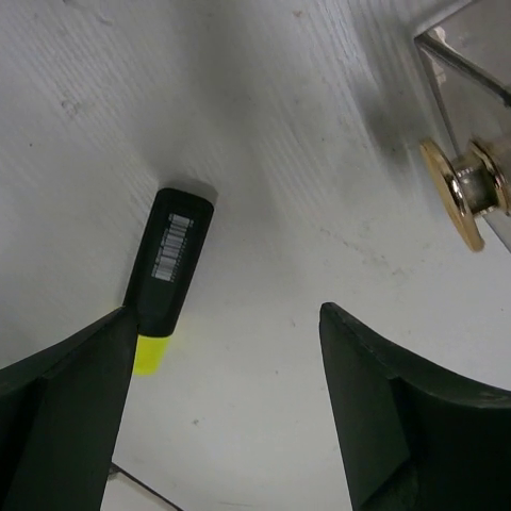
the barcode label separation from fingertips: 4.2 cm
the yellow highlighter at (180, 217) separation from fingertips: 4.4 cm
